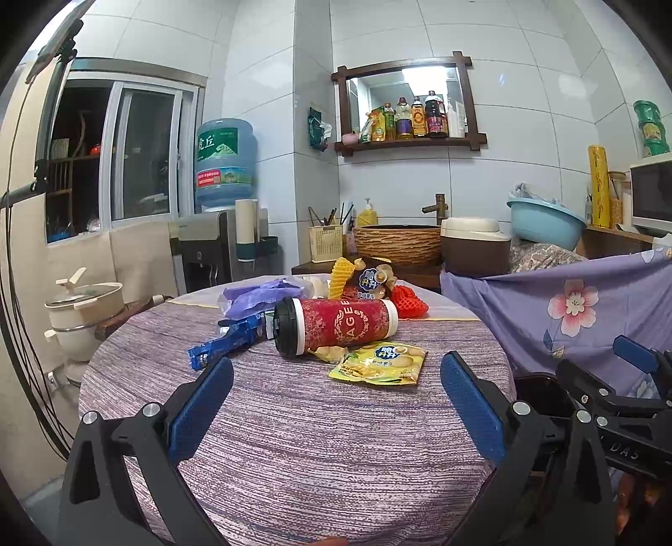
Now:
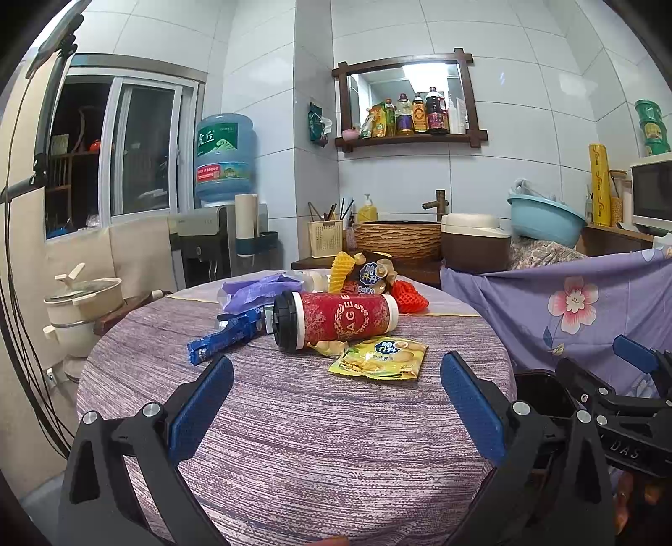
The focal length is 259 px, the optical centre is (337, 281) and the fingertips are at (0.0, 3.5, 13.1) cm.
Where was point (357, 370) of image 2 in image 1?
[357, 376]
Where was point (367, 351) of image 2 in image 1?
[367, 357]
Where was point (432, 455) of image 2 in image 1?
[431, 460]
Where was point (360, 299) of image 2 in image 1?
[360, 305]
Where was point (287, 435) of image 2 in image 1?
[288, 440]
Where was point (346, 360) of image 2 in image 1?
[346, 366]
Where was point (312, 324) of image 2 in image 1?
[312, 330]
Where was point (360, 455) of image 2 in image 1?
[360, 460]
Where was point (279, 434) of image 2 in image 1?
[280, 439]
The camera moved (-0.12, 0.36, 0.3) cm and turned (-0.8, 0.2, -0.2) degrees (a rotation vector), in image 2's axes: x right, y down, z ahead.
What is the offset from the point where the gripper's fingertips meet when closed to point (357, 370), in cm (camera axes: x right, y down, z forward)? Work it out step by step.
Match in image 1: (357, 376)
Lens distortion: small
Without the rotation = (357, 376) rotated by (0.8, -0.2, 0.2) degrees = (356, 372)
Disparity in y = 372 - 370 = 2 px, too small to triangulate
Depth by eye ≈ 29.6 cm
Right of the camera ≈ 2.4 cm
Down from the camera ≈ 10.6 cm
Offset = (right, down, depth) - fingertips = (2.4, 10.6, 29.6) - (0.0, 3.5, 13.1) = (2.4, 7.1, 16.5) cm
Between the fingers? no
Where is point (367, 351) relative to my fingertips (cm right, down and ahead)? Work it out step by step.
Match in image 1: (367, 357)
Lens distortion: small
Without the rotation = (367, 357) rotated by (0.8, -0.2, 0.2) degrees = (366, 353)
Disparity in y = 353 - 351 = 2 px, too small to triangulate
Depth by eye ≈ 34.2 cm
Right of the camera ≈ 4.2 cm
Down from the camera ≈ 9.5 cm
Offset = (right, down, depth) - fingertips = (4.2, 9.5, 34.2) - (0.0, 3.5, 13.1) = (4.2, 6.0, 21.1) cm
Between the fingers? no
